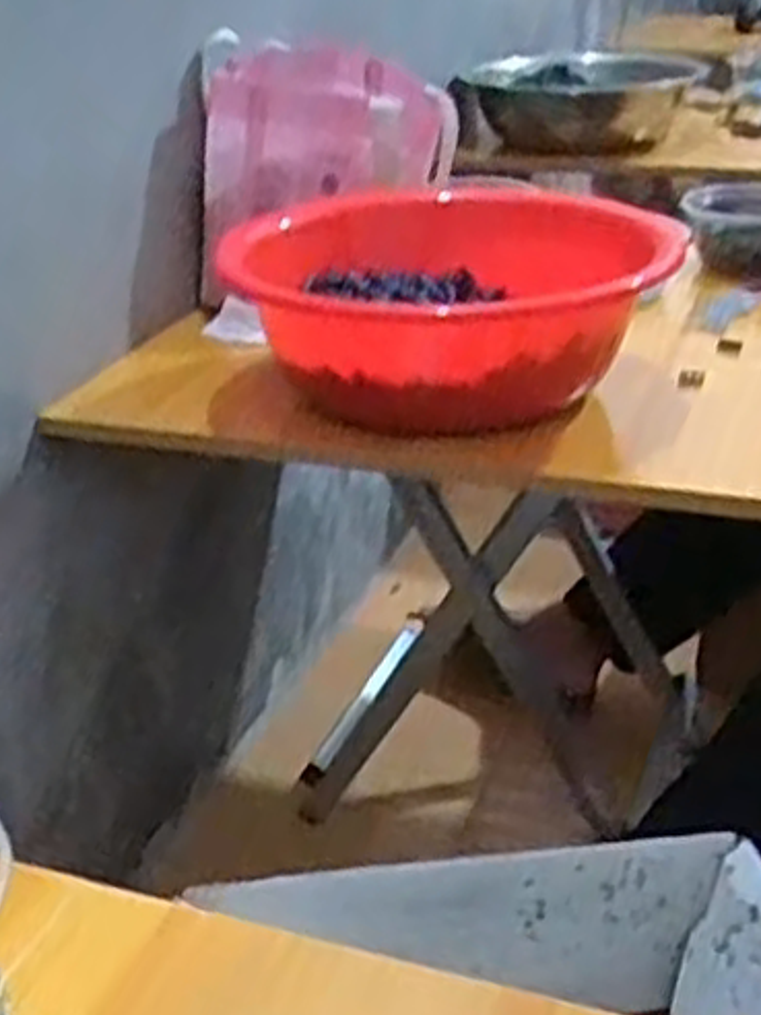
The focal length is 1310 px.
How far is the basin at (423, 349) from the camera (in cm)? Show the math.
Endpoints: (216, 271), (692, 245)
True size ≈ 35.9 cm
Size in the image = √((692 - 216)² + (271 - 245)²) = 477 px
Distance from the camera = focal length · true size / size in the image = 1310 · 35.9 / 477 = 98.6 cm
